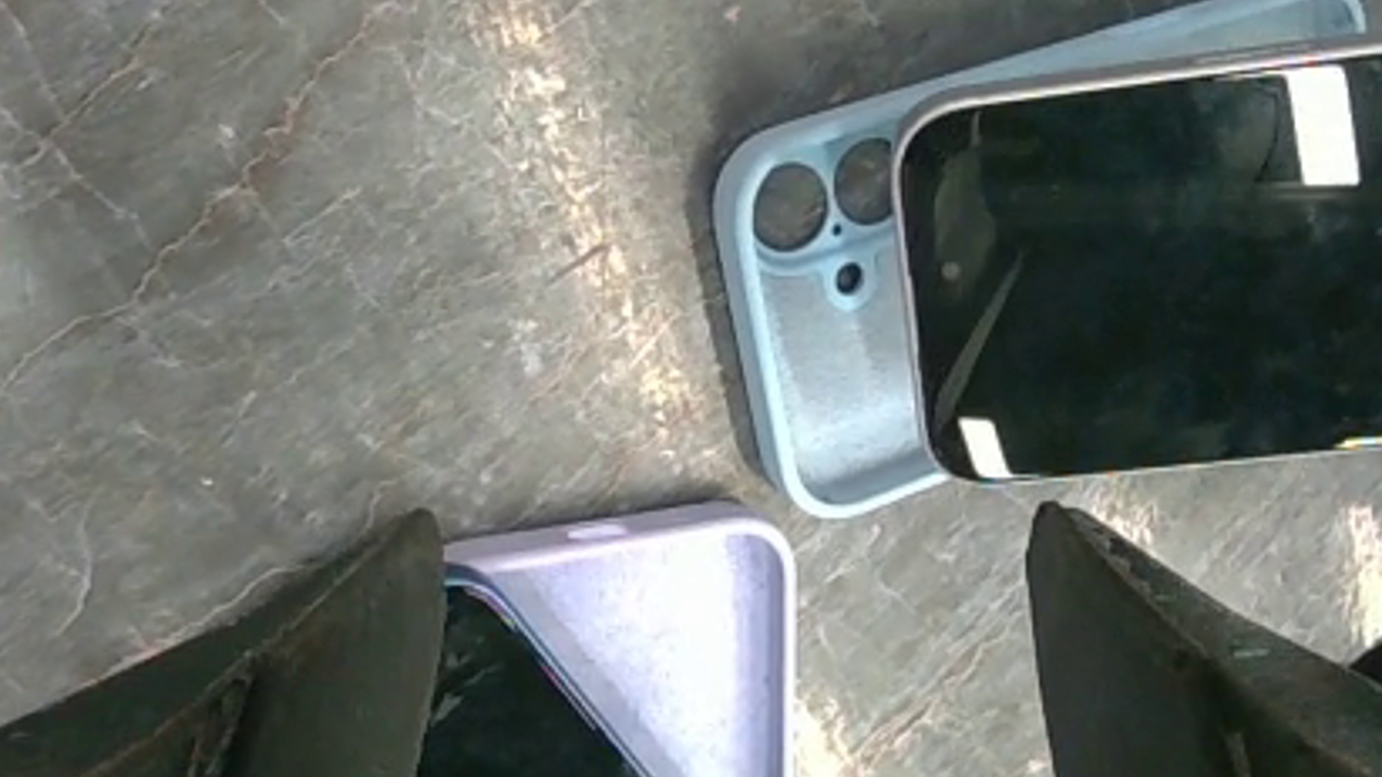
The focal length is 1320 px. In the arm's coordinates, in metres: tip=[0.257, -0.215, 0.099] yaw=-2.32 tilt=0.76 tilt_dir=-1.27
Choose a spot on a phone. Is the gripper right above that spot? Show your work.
Phone: at (1336, 270)
Spot straight below the gripper: (518, 374)
Offset right in the image ≈ 0.111 m
Offset up in the image ≈ 0.020 m
Image right, in the arm's axes = (cos(yaw), sin(yaw)) = (cos(-2.32), sin(-2.32)) = (-0.681, -0.732)
Image up, in the arm's axes = (-sin(yaw), cos(yaw)) = (0.732, -0.681)
Move = offset right * image right + offset up * image up = 0.111 * (-0.681, -0.732) + 0.020 * (0.732, -0.681) = (-0.061, -0.095) m
Goal = tip + move = (0.257, -0.215) + (-0.061, -0.095) = (0.196, -0.310) m
Length of the move = sqrt((-0.061)^2 + (-0.095)^2) = 0.113 m
Lined up (within 0.02 m)? 0.113 >= 0.02, so no
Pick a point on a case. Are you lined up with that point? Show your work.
Case: at (815, 341)
Spot straight below the gripper: (518, 374)
Offset right in the image ≈ 0.057 m
Offset up in the image ≈ 0.000 m
Image right, in the arm's axes = (cos(yaw), sin(yaw)) = (cos(-2.32), sin(-2.32)) = (-0.681, -0.732)
Image up, in the arm's axes = (-sin(yaw), cos(yaw)) = (0.732, -0.681)
Move = offset right * image right + offset up * image up = 0.057 * (-0.681, -0.732) + 0.000 * (0.732, -0.681) = (-0.039, -0.042) m
Goal = tip + move = (0.257, -0.215) + (-0.039, -0.042) = (0.218, -0.257) m
Length of the move = sqrt((-0.039)^2 + (-0.042)^2) = 0.057 m
Lined up (within 0.02 m)? 0.057 >= 0.02, so no
